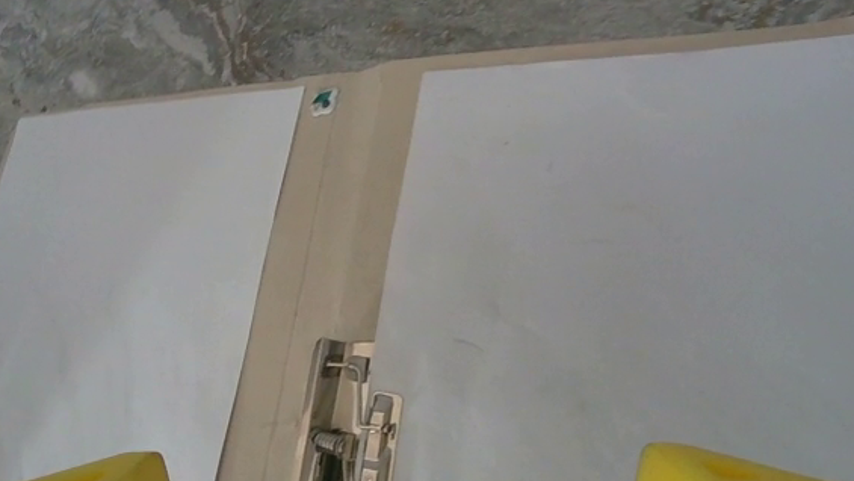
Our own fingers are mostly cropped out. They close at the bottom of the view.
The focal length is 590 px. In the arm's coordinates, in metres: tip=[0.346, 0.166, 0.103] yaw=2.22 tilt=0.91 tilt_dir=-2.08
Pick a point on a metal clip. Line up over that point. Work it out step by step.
Metal clip: at (345, 453)
Where the gripper would land: (541, 476)
Offset right in the picture ≈ -0.062 m
Offset up in the picture ≈ 0.008 m
Picture right, in the arm's axes = (cos(yaw), sin(yaw)) = (cos(2.22), sin(2.22)) = (-0.605, 0.797)
Picture up, in the arm's axes = (-sin(yaw), cos(yaw)) = (-0.797, -0.605)
Move = offset right × picture right + offset up × picture up = -0.062 × (-0.605, 0.797) + 0.008 × (-0.797, -0.605) = (0.031, -0.054) m
Goal = tip + move = (0.346, 0.166) + (0.031, -0.054) = (0.377, 0.112) m
Length of the move = √(0.031² + (-0.054)²) = 0.062 m
Lined up already (within 0.02 m)? 0.062 ≥ 0.02, so no
